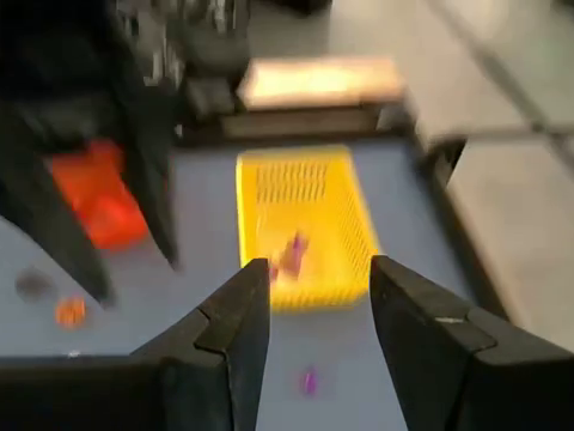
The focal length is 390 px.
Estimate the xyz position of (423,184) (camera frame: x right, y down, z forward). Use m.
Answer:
(0.159, -0.035, 0.457)

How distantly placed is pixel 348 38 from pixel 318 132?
2150 millimetres

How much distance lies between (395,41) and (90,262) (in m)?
2.589

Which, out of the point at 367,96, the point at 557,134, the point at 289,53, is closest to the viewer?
the point at 367,96

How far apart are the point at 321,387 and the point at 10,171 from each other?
0.266m

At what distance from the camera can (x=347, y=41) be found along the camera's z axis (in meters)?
2.358

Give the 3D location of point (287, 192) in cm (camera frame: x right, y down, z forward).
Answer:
(0.0, -2.5, 42.0)

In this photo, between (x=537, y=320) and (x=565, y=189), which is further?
(x=565, y=189)

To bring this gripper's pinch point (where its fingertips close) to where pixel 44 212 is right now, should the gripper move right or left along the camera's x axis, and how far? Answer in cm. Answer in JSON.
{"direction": "left", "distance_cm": 9.6}

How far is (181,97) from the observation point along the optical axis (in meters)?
0.179

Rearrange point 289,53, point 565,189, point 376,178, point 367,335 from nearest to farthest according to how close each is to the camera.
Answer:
point 367,335, point 376,178, point 565,189, point 289,53

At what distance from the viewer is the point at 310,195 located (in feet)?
1.393

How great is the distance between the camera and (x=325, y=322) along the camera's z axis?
0.349m

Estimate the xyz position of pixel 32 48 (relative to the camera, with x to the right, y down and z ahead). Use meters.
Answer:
(-0.099, -0.065, 0.149)

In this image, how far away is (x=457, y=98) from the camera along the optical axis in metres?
2.017

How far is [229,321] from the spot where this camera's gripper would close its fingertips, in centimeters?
4.4

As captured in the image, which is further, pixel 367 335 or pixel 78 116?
pixel 367 335

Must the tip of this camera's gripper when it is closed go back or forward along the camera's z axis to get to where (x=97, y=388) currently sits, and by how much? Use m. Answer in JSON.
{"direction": "back", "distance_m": 0.074}

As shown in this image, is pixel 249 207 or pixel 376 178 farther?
pixel 376 178

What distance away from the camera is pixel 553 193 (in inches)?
62.93

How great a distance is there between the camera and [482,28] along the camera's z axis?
99.63 inches

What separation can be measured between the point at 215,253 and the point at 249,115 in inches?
8.20

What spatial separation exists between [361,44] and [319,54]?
288mm

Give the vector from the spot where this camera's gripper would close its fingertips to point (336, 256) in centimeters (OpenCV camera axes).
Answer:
(4.1, 2.3, 28.1)

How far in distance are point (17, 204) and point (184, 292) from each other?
9.24 inches

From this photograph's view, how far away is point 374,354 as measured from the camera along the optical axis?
0.331 meters

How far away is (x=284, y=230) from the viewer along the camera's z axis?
0.409 metres
